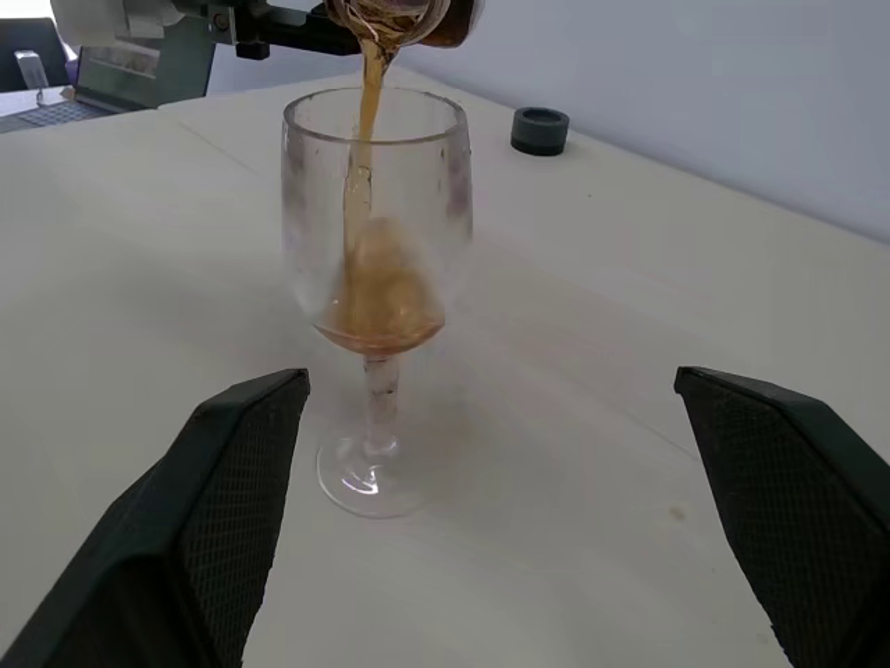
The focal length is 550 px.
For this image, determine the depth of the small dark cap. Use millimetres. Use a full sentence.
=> In this image, the depth of the small dark cap is roughly 620 millimeters.
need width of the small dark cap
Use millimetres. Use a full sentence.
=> A gripper closing on the small dark cap needs an opening of about 63 millimeters.
